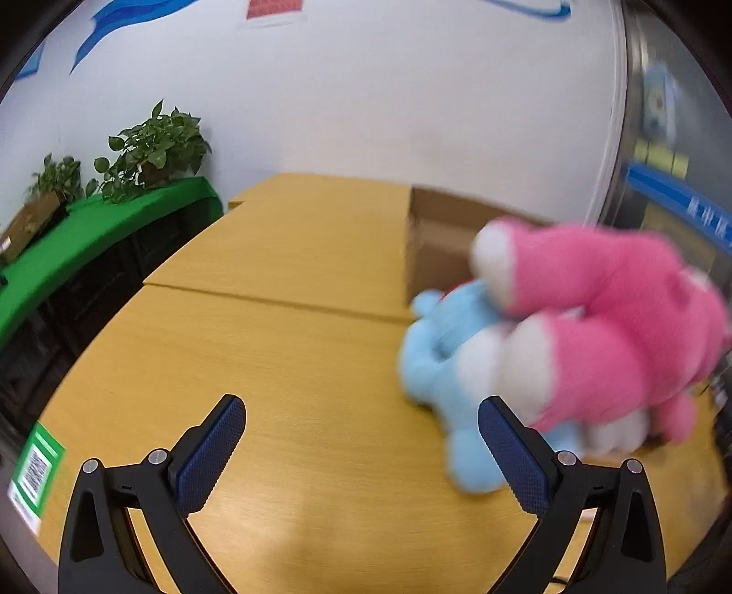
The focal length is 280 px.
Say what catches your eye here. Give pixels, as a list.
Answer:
- cardboard box [439,247]

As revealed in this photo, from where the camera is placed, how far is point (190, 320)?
0.283 meters

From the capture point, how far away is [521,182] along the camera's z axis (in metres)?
0.873

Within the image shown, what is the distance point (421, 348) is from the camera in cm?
27.0

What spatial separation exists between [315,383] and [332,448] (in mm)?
65

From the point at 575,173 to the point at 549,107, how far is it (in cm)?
29.1

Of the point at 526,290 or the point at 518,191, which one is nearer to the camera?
the point at 526,290

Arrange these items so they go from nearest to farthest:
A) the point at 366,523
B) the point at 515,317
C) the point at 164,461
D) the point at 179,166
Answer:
the point at 164,461 → the point at 366,523 → the point at 515,317 → the point at 179,166

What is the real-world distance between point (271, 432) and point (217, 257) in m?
0.310

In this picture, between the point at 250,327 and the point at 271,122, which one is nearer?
the point at 250,327

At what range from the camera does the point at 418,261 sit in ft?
1.125

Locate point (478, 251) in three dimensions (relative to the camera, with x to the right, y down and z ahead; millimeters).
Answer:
(91, -49, 207)

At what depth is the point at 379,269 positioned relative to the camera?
40.9 centimetres

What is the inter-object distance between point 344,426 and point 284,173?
3.258 ft

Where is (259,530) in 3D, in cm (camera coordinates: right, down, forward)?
(-7.0, 14.6, 13.8)

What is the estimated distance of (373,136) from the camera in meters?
0.854

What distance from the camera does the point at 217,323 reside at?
28.5 centimetres

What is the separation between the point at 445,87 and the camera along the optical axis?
70.6cm
